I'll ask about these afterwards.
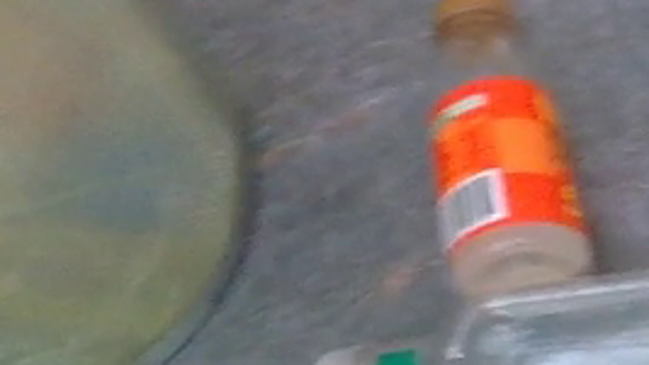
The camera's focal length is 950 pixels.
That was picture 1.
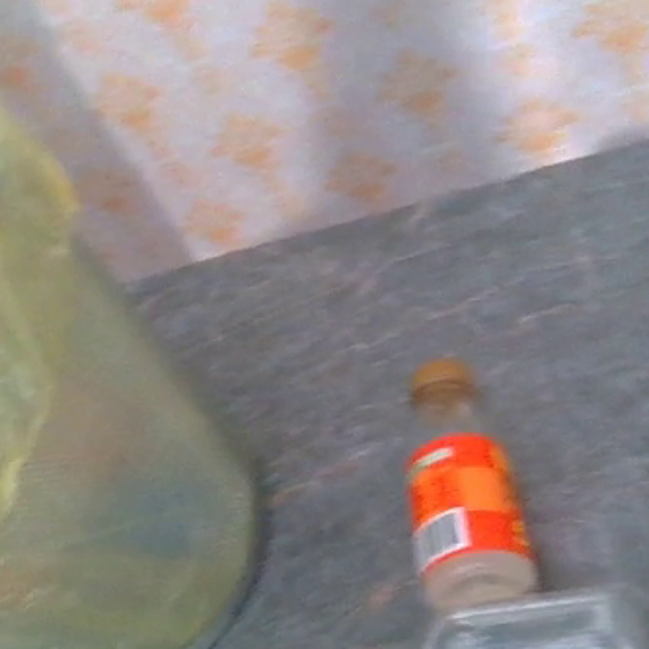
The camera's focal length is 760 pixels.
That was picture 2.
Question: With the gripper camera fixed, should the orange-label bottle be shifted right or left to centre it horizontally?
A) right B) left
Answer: B

